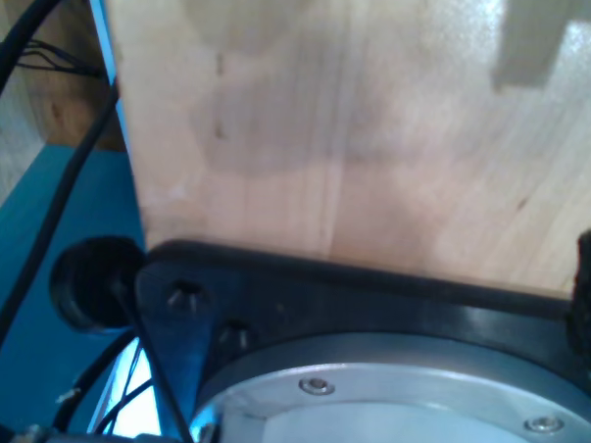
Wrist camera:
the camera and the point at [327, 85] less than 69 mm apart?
no
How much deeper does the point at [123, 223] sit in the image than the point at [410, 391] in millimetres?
approximately 931 mm
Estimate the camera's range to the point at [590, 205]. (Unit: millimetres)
approximately 113 mm
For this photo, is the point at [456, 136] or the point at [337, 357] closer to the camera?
the point at [456, 136]
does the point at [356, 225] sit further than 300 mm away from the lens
no
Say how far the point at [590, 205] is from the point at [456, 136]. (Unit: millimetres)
approximately 30 mm
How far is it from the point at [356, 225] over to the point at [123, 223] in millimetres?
approximately 997 mm
